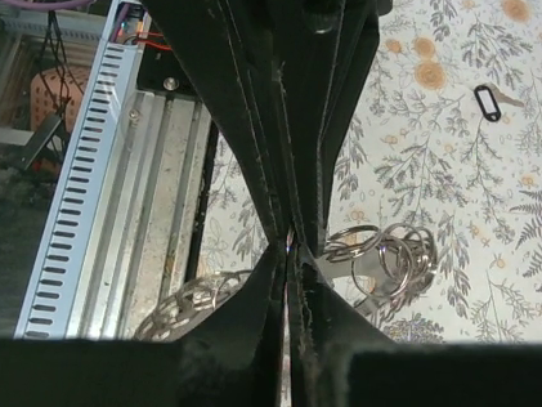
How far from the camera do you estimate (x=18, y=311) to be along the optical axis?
17.06 inches

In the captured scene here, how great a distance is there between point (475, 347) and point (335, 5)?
8.9 cm

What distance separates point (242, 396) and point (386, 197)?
0.486 metres

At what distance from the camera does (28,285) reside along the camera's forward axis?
442 mm

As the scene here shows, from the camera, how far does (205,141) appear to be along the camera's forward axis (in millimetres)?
513

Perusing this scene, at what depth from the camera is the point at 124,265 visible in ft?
1.504

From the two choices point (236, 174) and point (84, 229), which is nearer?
point (84, 229)

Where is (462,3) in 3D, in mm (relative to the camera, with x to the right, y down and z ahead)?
(248, -259, 633)

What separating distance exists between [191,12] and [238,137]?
0.034m

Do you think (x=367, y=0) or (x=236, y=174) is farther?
(x=236, y=174)

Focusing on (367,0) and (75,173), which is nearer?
(367,0)

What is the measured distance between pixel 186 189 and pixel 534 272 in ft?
1.199

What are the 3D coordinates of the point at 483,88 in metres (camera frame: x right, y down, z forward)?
(0.254, -0.138, 0.587)

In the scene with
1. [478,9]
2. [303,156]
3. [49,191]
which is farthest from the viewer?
[478,9]

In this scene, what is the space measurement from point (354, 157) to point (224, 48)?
426 millimetres

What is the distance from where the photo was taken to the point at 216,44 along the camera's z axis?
0.115 meters

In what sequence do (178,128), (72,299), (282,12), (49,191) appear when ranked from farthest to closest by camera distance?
(178,128) > (49,191) > (72,299) > (282,12)

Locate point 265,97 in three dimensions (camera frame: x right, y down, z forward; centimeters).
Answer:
(-0.1, -2.7, 12.5)

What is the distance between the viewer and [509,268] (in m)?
0.508

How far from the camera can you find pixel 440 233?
0.511 metres

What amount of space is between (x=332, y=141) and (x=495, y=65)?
53.1 centimetres

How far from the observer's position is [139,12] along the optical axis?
0.561 m

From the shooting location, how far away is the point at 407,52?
591 millimetres
